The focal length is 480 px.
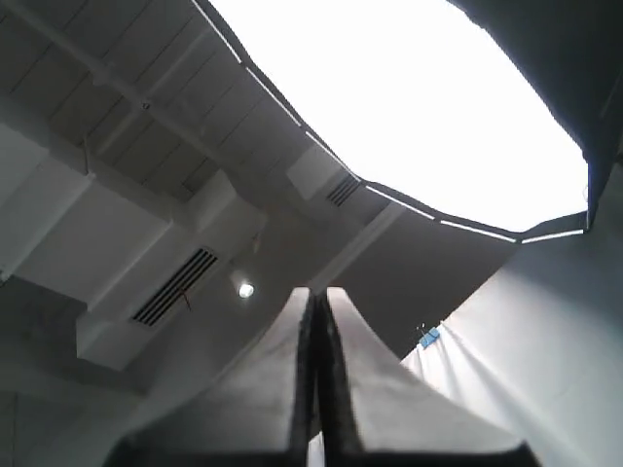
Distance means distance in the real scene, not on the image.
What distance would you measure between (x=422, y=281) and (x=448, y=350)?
0.81 meters

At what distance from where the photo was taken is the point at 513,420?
39.28 inches

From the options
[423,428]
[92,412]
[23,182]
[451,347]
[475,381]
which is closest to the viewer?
[423,428]

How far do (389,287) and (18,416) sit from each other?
5.296ft

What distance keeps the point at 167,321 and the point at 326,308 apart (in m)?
2.27

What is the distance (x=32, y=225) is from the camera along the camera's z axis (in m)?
1.69

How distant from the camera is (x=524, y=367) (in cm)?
104.3

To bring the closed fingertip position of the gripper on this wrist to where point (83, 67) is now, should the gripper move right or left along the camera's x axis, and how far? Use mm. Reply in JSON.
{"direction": "left", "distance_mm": 733}

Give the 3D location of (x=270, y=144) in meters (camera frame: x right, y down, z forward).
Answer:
(-0.163, -0.281, 1.929)

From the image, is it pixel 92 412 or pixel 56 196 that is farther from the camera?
pixel 92 412

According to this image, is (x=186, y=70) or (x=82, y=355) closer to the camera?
(x=186, y=70)

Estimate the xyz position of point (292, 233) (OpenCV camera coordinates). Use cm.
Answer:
(-8.3, 8.6, 219.7)

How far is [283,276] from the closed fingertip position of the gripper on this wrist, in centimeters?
201.8

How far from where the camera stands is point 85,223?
174.5cm

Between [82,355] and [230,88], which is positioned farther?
[82,355]

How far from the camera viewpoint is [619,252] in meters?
0.97

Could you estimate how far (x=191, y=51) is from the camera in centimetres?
161.3

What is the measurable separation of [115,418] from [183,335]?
439mm

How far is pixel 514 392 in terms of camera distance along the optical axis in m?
1.03

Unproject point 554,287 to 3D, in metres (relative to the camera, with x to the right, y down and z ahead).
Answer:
(0.541, 0.163, 1.074)

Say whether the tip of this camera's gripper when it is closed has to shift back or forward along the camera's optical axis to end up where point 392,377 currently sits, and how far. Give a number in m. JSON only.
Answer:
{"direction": "back", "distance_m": 0.043}

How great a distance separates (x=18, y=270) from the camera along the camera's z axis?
1.79 m

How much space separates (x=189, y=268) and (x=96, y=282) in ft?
1.18

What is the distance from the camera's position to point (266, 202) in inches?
85.74

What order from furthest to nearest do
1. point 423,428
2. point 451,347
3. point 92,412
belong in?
point 92,412, point 451,347, point 423,428

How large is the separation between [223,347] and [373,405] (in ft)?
7.02

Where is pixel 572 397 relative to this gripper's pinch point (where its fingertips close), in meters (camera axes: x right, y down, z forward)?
(0.503, 0.319, 0.812)
